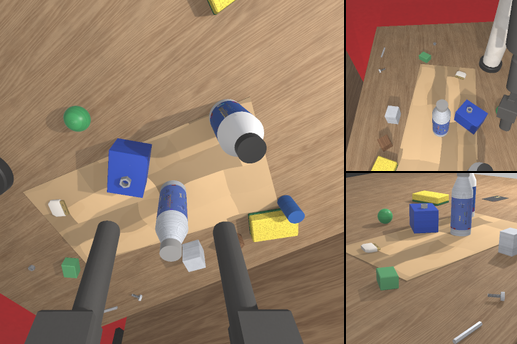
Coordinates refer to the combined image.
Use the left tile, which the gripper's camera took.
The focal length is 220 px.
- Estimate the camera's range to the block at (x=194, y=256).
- It's 45.4 centimetres away.
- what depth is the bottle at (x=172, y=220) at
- It's about 31.9 centimetres away.
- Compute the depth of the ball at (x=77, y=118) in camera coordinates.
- Roughly 32.9 centimetres from the viewpoint.
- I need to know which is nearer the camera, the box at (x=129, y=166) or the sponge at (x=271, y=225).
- Closer: the box
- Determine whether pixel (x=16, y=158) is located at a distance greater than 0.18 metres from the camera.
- Yes.
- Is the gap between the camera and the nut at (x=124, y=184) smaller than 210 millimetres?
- No.
